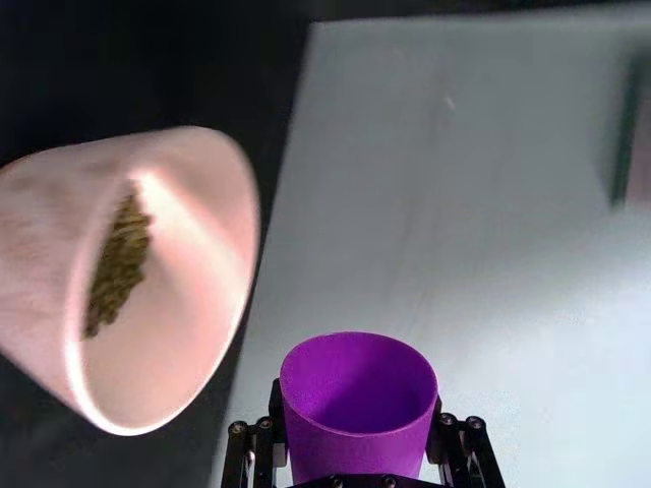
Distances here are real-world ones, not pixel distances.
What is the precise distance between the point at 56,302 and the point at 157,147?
61 millimetres

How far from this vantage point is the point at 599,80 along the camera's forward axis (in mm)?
693

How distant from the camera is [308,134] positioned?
2.575 ft

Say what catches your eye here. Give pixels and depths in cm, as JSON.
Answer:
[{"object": "mung beans", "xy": [115, 266], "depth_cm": 22.2}, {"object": "bowl", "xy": [204, 203], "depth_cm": 22.2}, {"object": "cup", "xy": [358, 402], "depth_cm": 16.4}]

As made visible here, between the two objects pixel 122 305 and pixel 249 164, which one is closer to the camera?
pixel 122 305

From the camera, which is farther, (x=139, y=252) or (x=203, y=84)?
(x=203, y=84)

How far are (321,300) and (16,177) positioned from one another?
62.0 cm

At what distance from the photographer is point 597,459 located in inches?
25.31

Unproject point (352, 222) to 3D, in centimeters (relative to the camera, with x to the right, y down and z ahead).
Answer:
(5.2, -4.2, 75.1)

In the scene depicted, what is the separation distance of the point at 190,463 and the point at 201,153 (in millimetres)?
326

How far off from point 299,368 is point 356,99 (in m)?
0.70

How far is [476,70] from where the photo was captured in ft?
2.41

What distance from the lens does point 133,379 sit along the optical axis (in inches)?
7.61

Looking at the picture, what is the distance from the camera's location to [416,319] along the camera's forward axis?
71.3 centimetres

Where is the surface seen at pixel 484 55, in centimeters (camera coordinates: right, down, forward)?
(29.5, -34.9, 73.3)

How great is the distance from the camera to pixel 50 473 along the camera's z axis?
0.751 ft

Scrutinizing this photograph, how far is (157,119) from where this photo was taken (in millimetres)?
253

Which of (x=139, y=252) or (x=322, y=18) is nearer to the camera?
(x=139, y=252)
